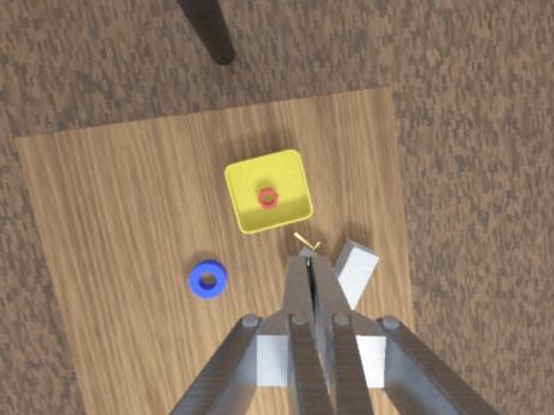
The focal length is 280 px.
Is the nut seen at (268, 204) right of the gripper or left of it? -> It's left for the nut seen at (268, 204).
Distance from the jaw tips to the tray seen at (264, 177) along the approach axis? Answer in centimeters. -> About 35.1 centimeters.
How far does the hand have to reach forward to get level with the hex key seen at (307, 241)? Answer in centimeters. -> Roughly 35.4 centimeters ahead of the tips.
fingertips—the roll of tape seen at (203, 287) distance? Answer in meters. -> Estimated at 0.410 meters.
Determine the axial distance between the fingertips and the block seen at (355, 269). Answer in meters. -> It's 0.325 meters.
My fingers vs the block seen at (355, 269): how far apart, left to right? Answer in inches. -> Something like 4.1 inches right.
